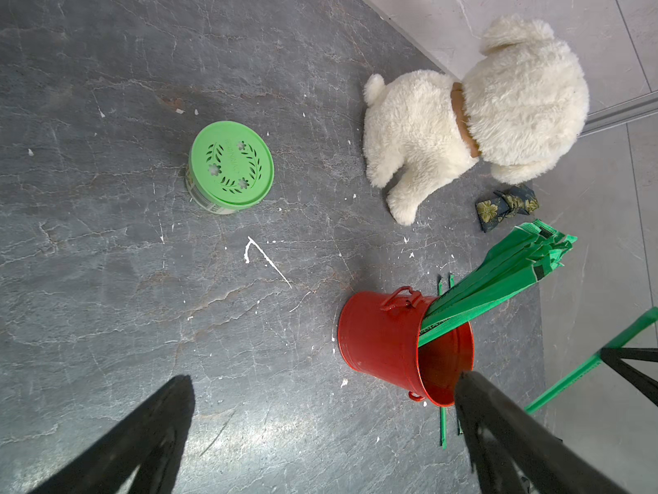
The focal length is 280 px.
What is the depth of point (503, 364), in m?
0.547
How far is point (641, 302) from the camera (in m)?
0.609
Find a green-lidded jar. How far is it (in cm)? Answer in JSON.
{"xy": [232, 165], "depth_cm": 22.5}
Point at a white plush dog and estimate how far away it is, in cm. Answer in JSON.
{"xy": [517, 110], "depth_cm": 26.8}
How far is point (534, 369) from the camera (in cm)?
63.2
